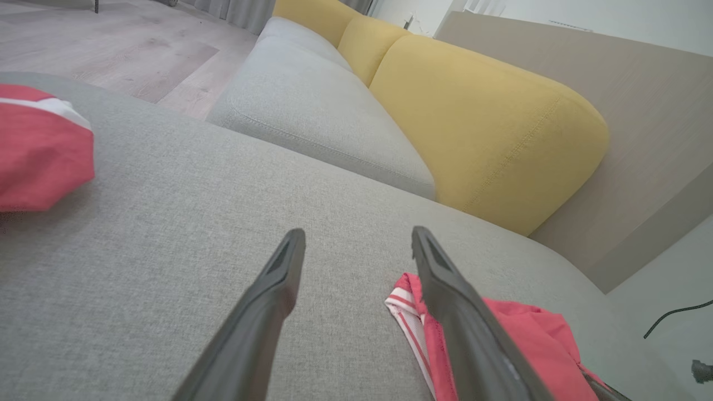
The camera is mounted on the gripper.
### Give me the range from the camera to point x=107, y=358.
About 126 millimeters.

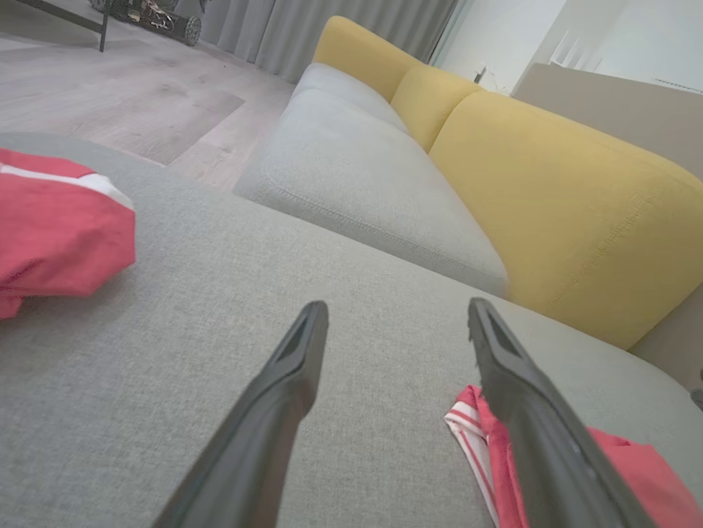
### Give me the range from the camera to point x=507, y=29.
About 1967 millimeters.

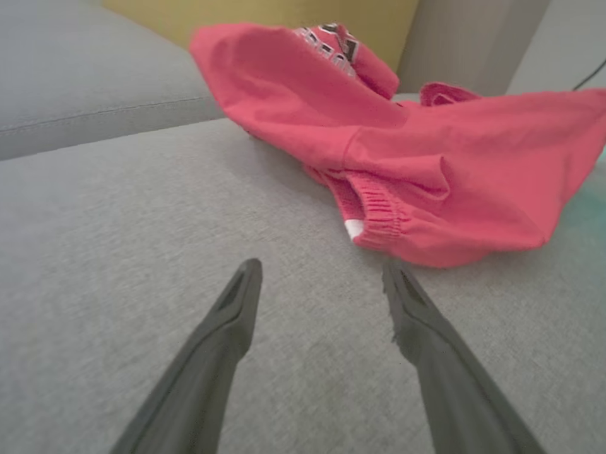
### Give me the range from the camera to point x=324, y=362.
About 131 millimeters.

